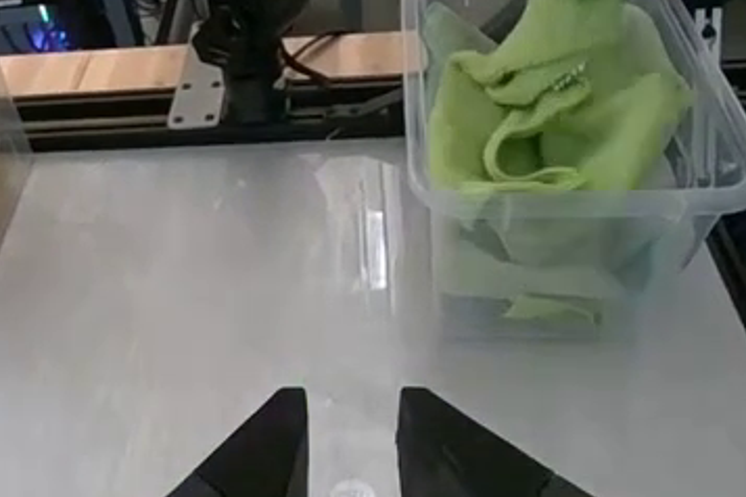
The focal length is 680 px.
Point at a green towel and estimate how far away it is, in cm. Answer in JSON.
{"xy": [558, 107], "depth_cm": 41.1}
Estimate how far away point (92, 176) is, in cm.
64.7
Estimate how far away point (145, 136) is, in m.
0.66
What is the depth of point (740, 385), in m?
0.44
